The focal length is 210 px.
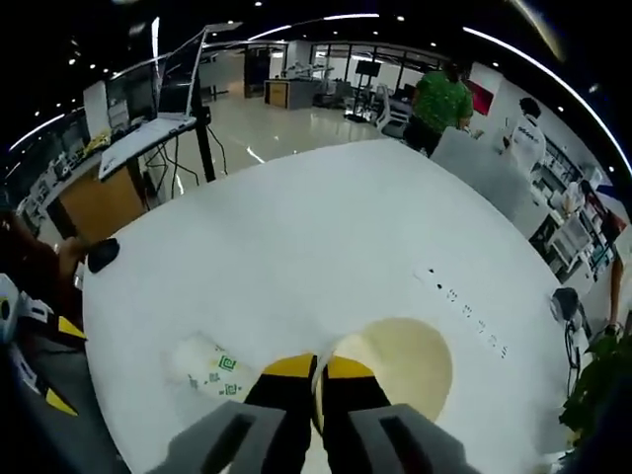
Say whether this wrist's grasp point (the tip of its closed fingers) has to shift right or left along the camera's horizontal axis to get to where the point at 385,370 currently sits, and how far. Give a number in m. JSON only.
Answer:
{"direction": "right", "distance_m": 0.041}

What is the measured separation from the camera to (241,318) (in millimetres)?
250

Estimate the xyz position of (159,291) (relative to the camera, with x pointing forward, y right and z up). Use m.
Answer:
(0.250, -0.248, -0.063)

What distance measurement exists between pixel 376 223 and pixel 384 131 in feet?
5.371

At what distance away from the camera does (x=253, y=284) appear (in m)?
0.283

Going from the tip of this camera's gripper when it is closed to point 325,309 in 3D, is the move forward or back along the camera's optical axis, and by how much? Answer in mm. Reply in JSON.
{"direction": "forward", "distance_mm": 145}

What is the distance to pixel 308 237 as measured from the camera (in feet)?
1.156

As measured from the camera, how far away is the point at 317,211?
0.398m

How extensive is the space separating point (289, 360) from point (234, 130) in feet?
10.849

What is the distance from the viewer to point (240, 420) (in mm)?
47

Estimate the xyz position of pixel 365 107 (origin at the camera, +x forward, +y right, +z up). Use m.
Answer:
(3.333, 0.963, 2.911)

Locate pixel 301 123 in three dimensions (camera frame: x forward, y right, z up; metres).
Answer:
(2.864, -0.262, 2.060)

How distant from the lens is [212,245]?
0.320 meters

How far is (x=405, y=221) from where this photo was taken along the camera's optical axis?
1.350ft

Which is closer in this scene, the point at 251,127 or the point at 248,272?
the point at 248,272

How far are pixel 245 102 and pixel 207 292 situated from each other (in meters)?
5.692

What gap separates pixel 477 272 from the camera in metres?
0.346

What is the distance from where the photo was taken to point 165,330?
0.216 metres

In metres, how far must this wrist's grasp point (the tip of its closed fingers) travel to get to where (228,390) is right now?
0.118

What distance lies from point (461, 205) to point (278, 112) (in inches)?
159.05

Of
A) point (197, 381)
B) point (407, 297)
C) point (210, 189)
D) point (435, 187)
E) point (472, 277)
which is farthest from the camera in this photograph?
point (435, 187)

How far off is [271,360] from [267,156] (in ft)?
7.077

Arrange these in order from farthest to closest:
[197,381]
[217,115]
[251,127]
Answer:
[217,115] > [251,127] > [197,381]

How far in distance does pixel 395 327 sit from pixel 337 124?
3.627 m

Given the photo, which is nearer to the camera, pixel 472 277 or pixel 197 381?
pixel 197 381

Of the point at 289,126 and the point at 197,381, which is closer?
the point at 197,381

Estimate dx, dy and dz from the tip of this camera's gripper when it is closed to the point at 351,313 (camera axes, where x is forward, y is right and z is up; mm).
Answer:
(145, 34, -29)
